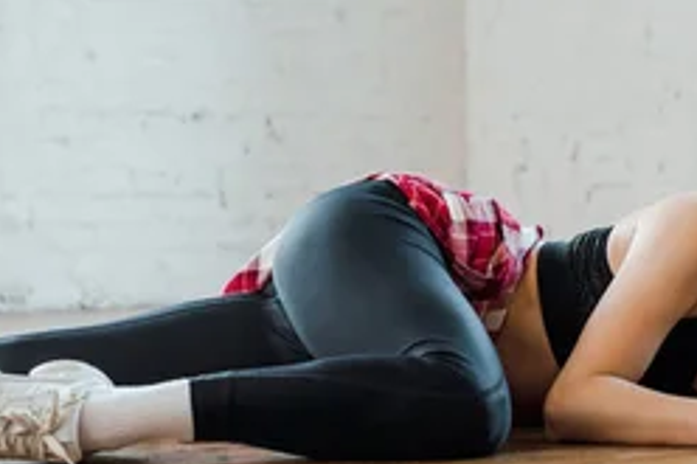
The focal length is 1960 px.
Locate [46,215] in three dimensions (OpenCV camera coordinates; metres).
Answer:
(-1.00, -0.06, 6.61)

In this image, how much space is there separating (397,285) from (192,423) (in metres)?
0.31

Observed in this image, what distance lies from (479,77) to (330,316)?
495cm

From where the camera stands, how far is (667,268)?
2330mm

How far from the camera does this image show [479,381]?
7.38ft

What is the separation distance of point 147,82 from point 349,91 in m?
0.77

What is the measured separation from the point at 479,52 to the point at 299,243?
481cm

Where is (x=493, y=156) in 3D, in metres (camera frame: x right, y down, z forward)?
(0.53, -0.28, 7.14)

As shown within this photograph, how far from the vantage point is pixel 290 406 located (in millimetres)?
2184

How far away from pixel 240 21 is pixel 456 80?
88 centimetres

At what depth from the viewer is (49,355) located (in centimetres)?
261

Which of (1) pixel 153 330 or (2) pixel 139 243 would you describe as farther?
(2) pixel 139 243

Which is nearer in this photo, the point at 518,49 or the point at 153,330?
the point at 153,330

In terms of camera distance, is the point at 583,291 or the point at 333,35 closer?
the point at 583,291

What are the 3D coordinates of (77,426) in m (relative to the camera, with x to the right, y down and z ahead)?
(-0.31, 0.22, 2.25)

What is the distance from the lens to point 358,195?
252 cm

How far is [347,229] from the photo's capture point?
2.43 metres

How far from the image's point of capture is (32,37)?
21.6 ft

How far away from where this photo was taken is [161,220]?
22.3 feet

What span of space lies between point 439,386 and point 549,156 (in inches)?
188

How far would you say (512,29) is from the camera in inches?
279
